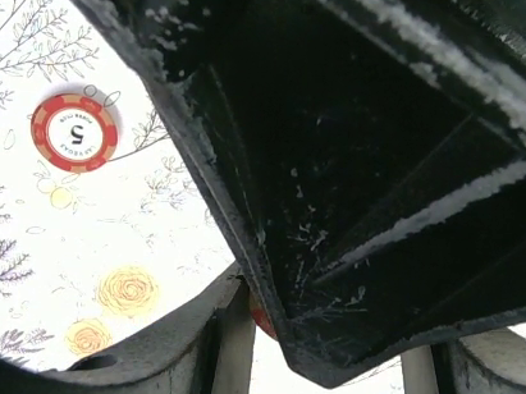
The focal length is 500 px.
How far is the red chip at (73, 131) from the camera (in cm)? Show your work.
Physical size ≈ 4.0 cm
Endpoints: (56, 96), (92, 169)
Apparent size = √((92 − 56)² + (169 − 96)²) = 81 px
Distance = focal length × physical size / apparent size = 500 × 4.0 / 81 = 24.7 cm
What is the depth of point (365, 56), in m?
0.06
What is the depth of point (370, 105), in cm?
6.4
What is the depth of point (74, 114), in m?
0.25
